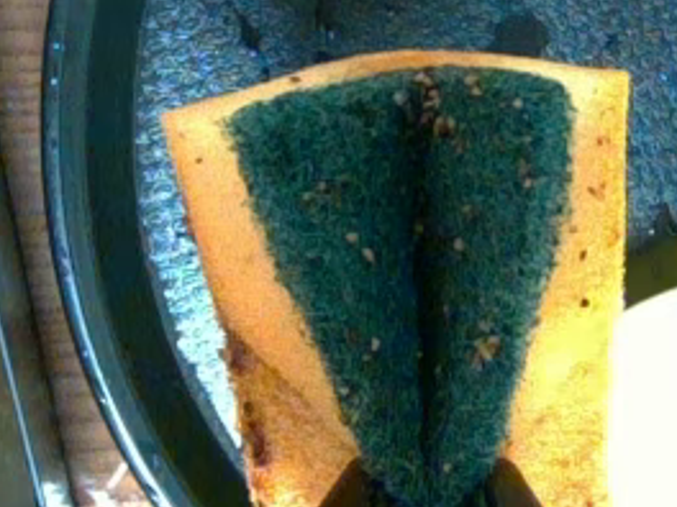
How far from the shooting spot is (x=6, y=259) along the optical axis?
0.205 metres

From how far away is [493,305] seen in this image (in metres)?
0.084

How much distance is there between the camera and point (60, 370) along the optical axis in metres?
0.216

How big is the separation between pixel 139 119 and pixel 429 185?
0.129 m

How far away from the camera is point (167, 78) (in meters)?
0.198

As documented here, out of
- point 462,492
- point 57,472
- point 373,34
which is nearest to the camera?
point 462,492

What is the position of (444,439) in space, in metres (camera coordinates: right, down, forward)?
(0.011, 0.018, 0.083)

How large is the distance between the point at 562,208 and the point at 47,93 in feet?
0.422

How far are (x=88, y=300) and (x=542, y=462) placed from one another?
0.424 ft

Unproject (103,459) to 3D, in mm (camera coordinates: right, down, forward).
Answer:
(-59, 53, 225)

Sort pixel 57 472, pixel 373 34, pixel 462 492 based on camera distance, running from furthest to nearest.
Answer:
1. pixel 57 472
2. pixel 373 34
3. pixel 462 492

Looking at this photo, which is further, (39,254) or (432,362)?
(39,254)

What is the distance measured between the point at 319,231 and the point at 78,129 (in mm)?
117

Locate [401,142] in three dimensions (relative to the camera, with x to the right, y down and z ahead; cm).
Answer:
(0.7, -1.2, 8.5)

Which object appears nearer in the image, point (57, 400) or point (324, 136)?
point (324, 136)

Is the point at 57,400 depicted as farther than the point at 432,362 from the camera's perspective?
Yes

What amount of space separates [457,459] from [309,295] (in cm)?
2.2

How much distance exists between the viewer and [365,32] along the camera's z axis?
0.199 metres

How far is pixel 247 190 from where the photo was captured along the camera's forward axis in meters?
0.086

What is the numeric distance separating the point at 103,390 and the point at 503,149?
0.467ft

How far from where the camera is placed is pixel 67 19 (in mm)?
176

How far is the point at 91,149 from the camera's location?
0.189m

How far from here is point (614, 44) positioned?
8.11 inches
